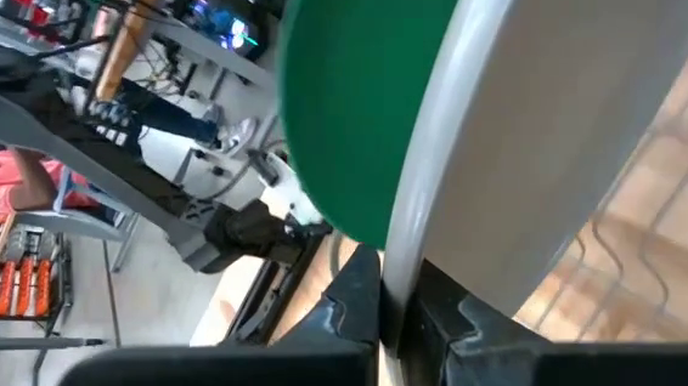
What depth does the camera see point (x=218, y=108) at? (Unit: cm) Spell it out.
Two hundred sixty-eight centimetres.
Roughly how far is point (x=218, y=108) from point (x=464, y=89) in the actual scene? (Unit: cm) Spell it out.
Two hundred eighty-two centimetres.
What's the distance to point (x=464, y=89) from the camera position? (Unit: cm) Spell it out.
Seven centimetres.
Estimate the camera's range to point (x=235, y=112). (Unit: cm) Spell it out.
Two hundred fifty centimetres.
